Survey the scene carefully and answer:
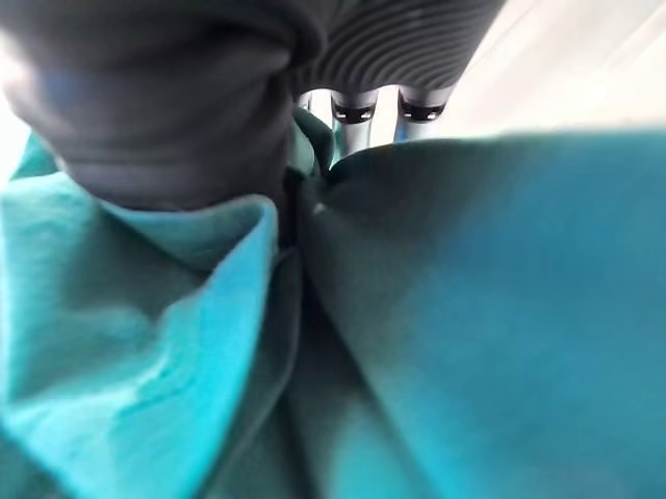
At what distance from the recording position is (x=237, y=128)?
6.3cm

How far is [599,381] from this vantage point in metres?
0.051

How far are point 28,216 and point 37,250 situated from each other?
0.033 ft

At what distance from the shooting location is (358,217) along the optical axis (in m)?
0.085

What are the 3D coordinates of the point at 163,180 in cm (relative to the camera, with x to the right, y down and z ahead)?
(-3.2, -1.7, 6.9)

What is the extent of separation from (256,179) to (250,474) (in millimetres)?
61

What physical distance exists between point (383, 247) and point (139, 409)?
0.062 m

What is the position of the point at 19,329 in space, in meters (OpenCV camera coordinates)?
(-0.066, 0.015, 0.072)

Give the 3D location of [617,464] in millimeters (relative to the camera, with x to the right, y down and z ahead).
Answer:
(43, 29, 45)

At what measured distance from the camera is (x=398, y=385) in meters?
0.065

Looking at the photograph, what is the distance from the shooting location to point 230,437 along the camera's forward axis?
0.064 metres

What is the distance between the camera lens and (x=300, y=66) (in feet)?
0.222

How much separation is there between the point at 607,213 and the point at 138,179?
0.291 ft

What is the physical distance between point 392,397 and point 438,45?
7.8 centimetres

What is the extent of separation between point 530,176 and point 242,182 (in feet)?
0.197

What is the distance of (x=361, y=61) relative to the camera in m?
0.077

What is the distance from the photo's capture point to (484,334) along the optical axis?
6.5cm

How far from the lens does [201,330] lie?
0.068 meters
